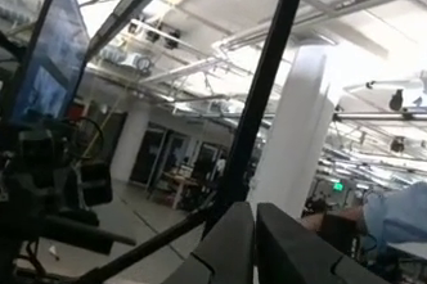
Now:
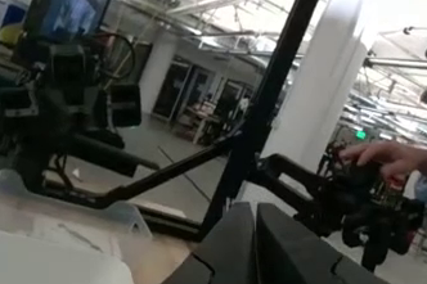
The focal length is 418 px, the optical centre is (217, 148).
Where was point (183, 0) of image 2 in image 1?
[154, 70]
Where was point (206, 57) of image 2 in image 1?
[180, 122]
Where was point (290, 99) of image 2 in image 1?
[265, 157]
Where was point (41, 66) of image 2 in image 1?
[10, 154]
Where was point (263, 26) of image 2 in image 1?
[233, 89]
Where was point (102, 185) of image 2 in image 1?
[76, 268]
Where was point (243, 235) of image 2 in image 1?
on the gripper
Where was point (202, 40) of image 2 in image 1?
[175, 106]
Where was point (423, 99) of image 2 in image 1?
[393, 148]
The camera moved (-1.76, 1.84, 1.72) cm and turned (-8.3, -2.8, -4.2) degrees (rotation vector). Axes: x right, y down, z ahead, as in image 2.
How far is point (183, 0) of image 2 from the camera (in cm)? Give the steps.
Same point in image 1: (154, 70)
Lens distortion: small
Corrected for the turn = (154, 70) rotated by (8.3, 2.8, 4.2) degrees = (181, 2)
Shift in x = 181 - 183 = -2 px, too small to triangulate
Estimated depth: about 451.9 cm
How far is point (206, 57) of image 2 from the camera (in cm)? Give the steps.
Same point in image 1: (180, 122)
Lens distortion: small
Corrected for the turn = (180, 122) rotated by (8.3, 2.8, 4.2) degrees = (204, 58)
Shift in x = 204 - 206 = -2 px, too small to triangulate
Estimated depth: about 445.2 cm
